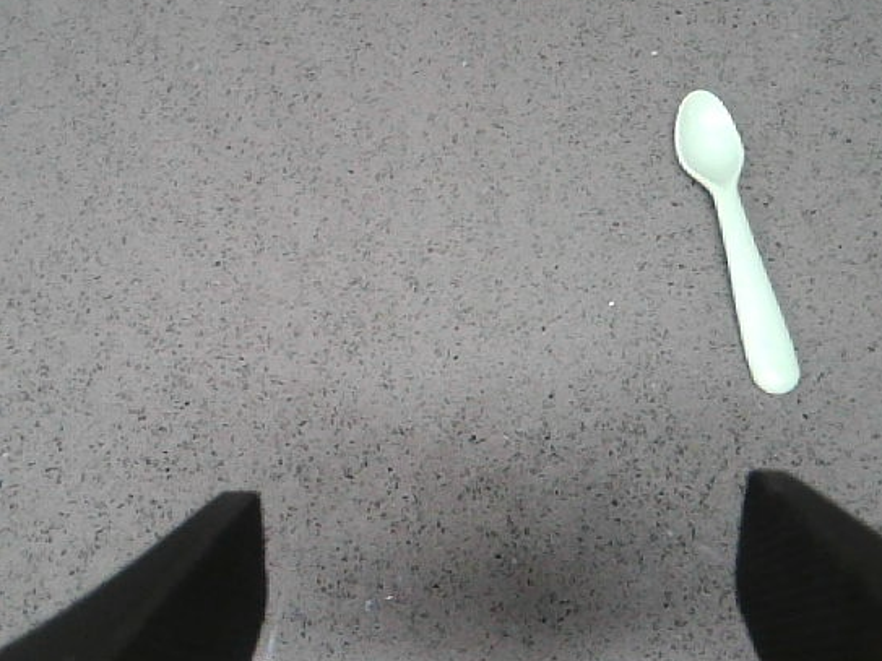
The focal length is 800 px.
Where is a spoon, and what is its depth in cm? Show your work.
Position in the image: (709, 146)
Edges: (690, 92), (790, 390)
Apparent span = sqrt((790 - 690)**2 + (390 - 92)**2) = 314 px
Physical span ~ 15.8 cm
Distance from the camera = focal length * physical span / apparent span = 800 * 15.8 / 314 = 40.3 cm
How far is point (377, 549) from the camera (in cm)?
34.3
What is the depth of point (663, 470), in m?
0.354
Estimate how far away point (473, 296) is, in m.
0.384
